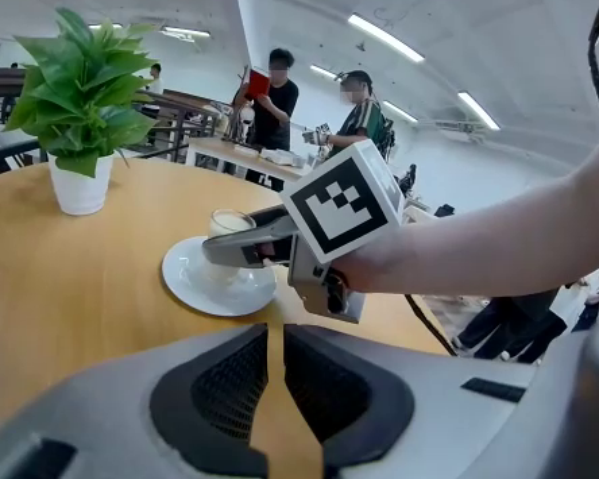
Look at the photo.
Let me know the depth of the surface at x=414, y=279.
0.5 feet, roughly.
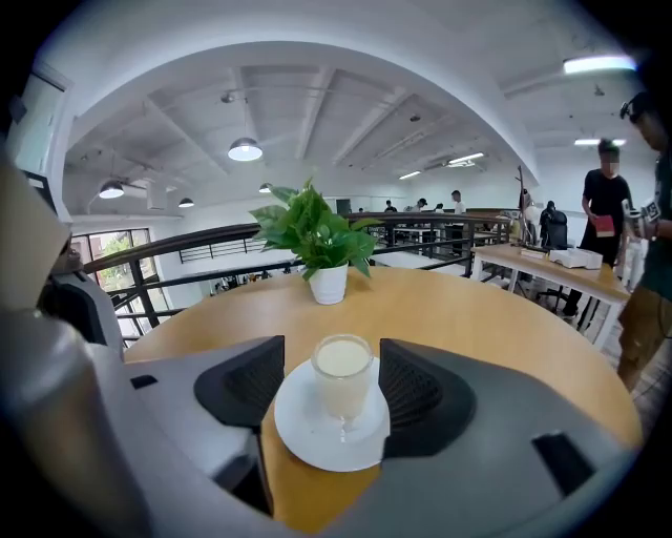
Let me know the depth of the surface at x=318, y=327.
1.0 feet, roughly.
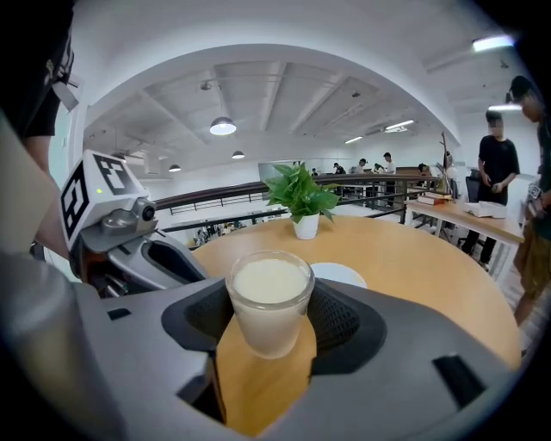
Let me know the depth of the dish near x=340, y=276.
0.9 feet, roughly.
